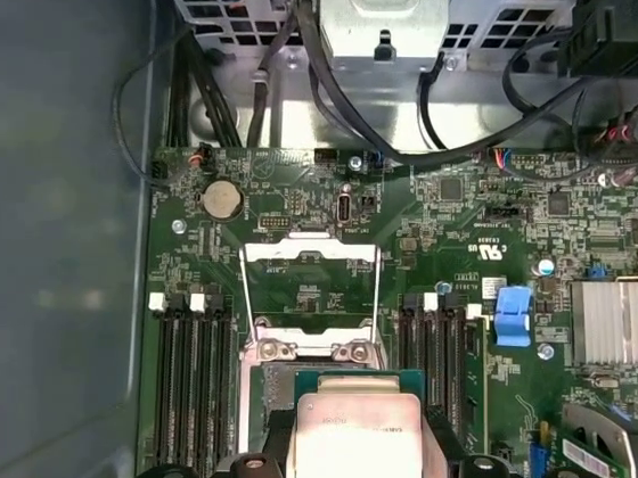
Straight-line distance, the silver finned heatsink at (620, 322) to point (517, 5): 16.5 cm.
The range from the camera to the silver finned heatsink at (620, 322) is 22.0 cm.
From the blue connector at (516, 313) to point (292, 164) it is 14.2 cm.
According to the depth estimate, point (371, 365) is 23.0 cm from the camera.
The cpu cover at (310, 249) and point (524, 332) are 11.8 cm apart.
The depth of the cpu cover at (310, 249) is 24.1 cm.
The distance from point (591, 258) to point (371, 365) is 13.0 cm.
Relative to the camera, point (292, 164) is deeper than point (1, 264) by 10.3 cm.
